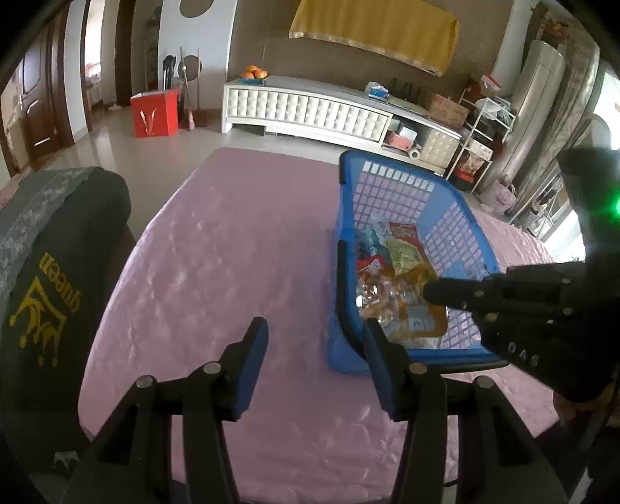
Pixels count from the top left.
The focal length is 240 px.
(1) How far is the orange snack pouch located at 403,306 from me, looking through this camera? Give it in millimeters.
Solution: 173 mm
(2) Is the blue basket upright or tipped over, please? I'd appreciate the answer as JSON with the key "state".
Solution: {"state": "upright"}
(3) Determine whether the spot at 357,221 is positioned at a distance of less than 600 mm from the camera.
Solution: yes
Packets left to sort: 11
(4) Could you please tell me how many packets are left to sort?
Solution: There are 11 packets left to sort.
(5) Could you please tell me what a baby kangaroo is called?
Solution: A baby kangaroo is called a joey.
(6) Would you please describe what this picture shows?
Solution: Black gripper arms reach over a table with a pink cloth, where a blue basket holds some colourful packets, with a white cabinet and a red bag further back in the room.
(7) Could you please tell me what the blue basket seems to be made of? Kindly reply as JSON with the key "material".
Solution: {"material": "plastic"}
